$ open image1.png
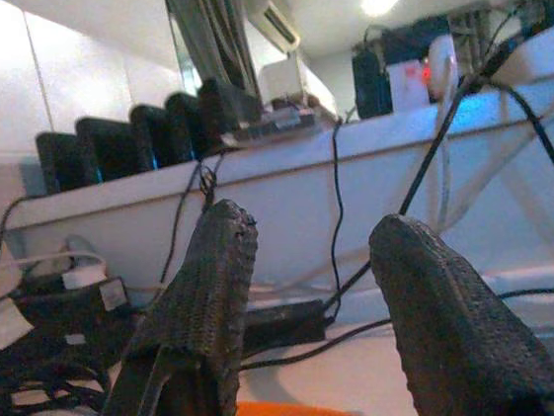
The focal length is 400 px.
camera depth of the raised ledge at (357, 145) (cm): 45.1
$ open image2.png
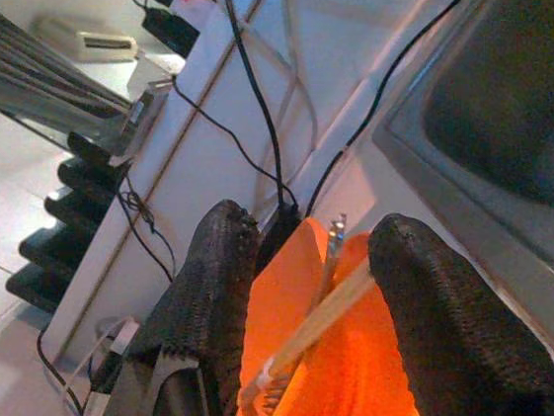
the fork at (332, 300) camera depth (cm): 15.1
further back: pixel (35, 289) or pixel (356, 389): pixel (35, 289)
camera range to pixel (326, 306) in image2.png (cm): 15.4
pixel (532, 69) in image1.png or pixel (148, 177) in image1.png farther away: pixel (148, 177) in image1.png
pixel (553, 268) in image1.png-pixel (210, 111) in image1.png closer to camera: pixel (553, 268) in image1.png
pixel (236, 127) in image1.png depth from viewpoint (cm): 57.8
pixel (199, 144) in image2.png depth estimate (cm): 53.7
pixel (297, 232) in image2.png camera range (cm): 28.4
